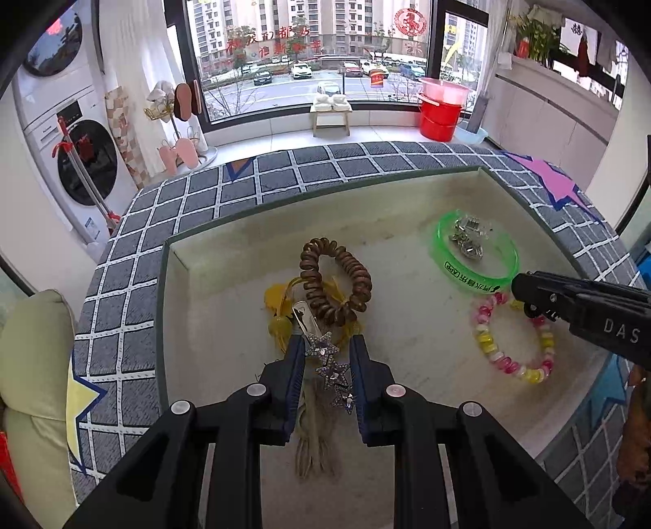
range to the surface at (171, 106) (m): 1.00
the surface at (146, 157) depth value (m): 1.22
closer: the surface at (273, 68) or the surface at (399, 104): surface at (273, 68)
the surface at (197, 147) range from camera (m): 1.38
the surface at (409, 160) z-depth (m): 0.26
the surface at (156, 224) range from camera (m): 0.21
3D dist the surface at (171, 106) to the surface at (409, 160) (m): 1.53
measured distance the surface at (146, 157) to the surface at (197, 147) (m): 0.39
